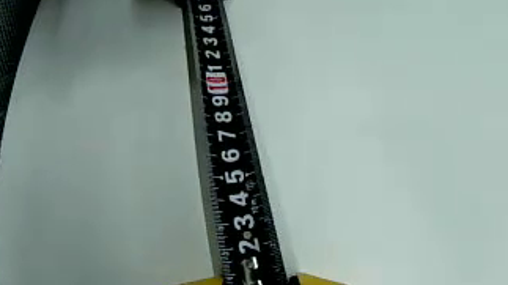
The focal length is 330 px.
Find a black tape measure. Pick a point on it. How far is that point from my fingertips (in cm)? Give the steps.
Where the fingertips would meet: pixel (269, 261), depth ≈ 12.5 cm
Black tape measure: pixel (236, 203), depth ≈ 12.5 cm
Ahead = object depth - fingertip depth = 12.5 - 12.5 = 0.0 cm
Right of the fingertips ≈ -1.3 cm
Down from the fingertips ≈ -2.5 cm
Distance = √(ahead² + right² + down²) = √(0.0² + (-1.3)² + (-2.5)²) = 2.8 cm
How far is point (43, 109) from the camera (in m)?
0.160
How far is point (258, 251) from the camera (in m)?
0.113
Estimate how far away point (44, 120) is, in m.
0.157
